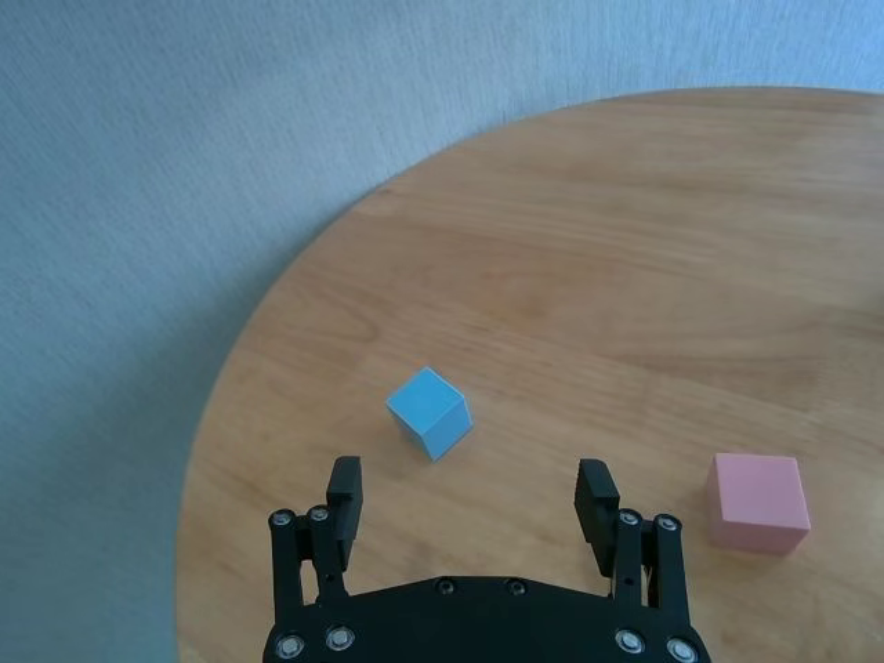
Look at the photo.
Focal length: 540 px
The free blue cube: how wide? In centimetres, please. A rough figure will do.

4 centimeters

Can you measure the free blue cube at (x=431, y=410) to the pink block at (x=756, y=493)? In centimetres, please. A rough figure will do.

15 centimeters

